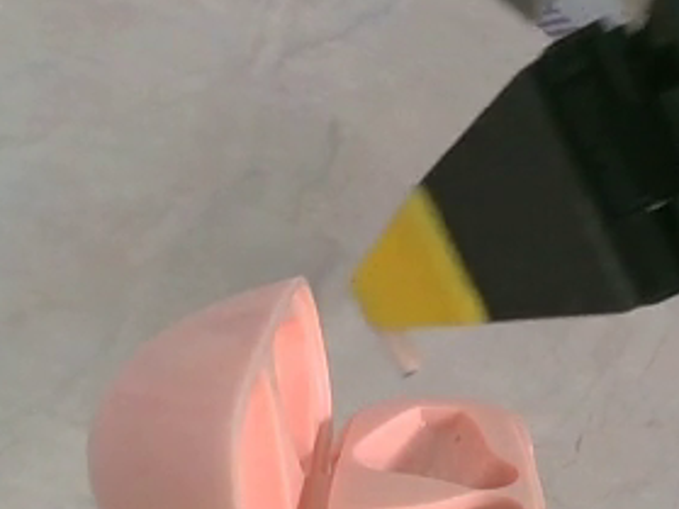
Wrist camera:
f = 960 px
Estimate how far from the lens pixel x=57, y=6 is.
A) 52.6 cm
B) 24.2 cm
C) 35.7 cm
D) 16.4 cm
A) 52.6 cm
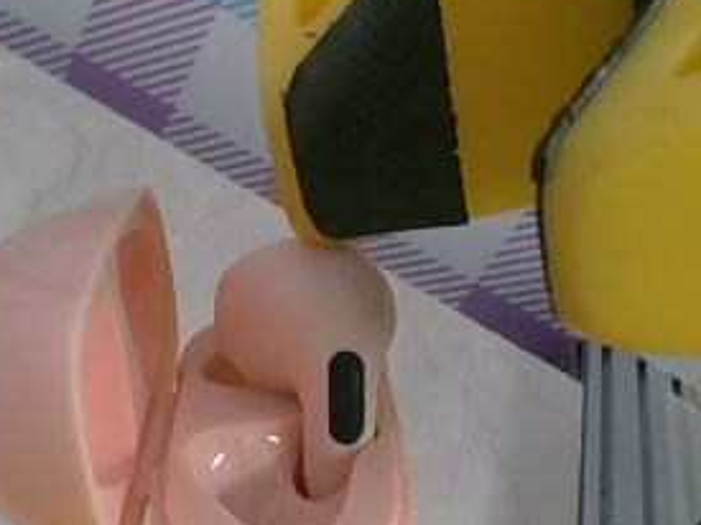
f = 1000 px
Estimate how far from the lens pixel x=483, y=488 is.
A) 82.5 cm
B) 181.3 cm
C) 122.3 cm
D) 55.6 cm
D) 55.6 cm
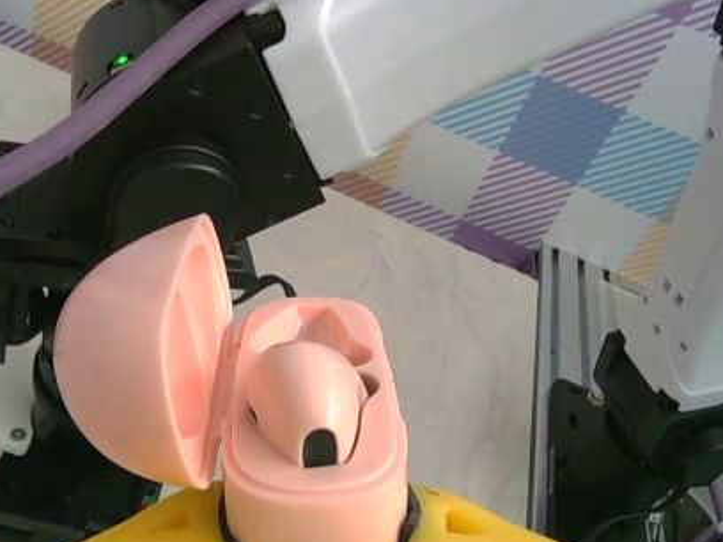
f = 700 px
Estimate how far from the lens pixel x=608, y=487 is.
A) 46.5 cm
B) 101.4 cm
A) 46.5 cm
